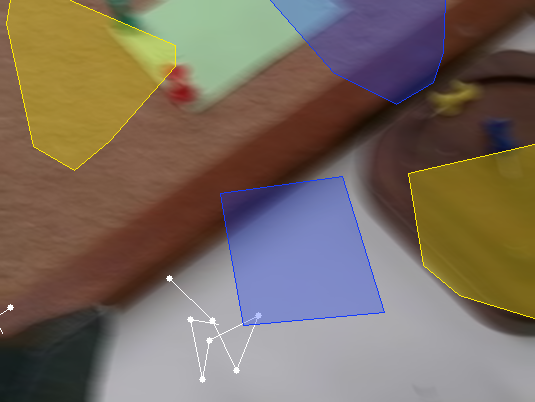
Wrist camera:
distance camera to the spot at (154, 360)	19.9 centimetres.
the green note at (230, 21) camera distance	25.3 centimetres.
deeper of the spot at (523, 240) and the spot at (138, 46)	The spot at (138, 46).
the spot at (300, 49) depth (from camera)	24.7 centimetres.
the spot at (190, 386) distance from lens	19.5 centimetres.
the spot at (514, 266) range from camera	20.5 centimetres.
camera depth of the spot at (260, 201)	22.1 centimetres.
